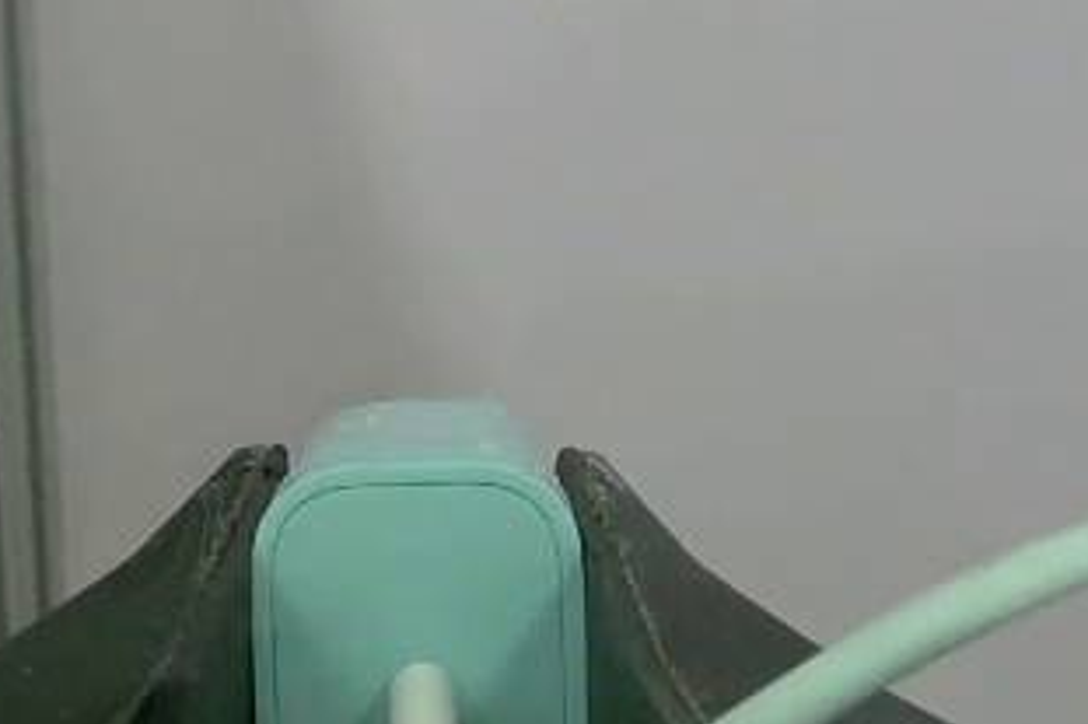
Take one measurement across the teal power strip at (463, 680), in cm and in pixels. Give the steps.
Physical span ≈ 2.7 cm
Edge pixels: (258, 687), (583, 677)
Span in the image = sqrt((583 - 258)^2 + (687 - 677)^2) = 325 px
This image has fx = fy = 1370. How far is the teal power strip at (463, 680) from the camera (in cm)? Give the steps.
Distance = focal length * physical span / span in the image = 1370 * 2.7 / 325 = 11.4 cm
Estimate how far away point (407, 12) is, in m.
0.47
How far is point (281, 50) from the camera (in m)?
0.49
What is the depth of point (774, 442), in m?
0.48
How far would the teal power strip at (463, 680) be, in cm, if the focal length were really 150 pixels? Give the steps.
Distance = focal length * physical span / span in the image = 150 * 2.7 / 325 = 1.2 cm
